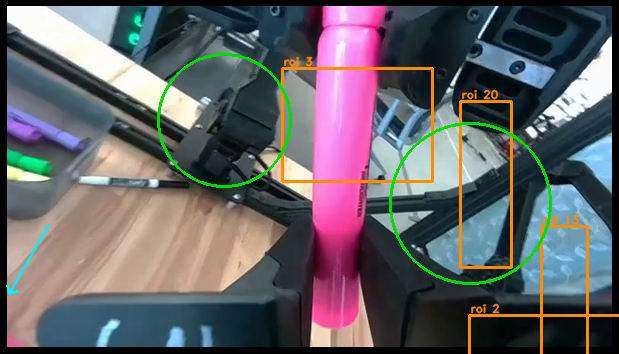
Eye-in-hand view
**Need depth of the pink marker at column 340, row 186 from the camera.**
About 3.7 inches from the camera.

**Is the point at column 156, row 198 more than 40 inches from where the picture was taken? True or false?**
False.

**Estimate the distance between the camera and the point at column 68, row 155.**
It's about 15.1 inches away.

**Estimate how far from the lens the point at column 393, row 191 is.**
The camera is 108.0 inches from the point at column 393, row 191.

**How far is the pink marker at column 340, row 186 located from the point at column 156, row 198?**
Estimated: 16.1 inches.

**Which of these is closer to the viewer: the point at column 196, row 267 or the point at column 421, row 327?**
The point at column 421, row 327, I think.

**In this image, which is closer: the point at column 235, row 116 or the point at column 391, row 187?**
The point at column 235, row 116, I think.

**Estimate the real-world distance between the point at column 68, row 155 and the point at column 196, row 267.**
About 8.5 inches apart.

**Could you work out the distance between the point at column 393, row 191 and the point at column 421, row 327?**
109.2 inches

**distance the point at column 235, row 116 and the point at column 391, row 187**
Somewhere around 98.4 inches.

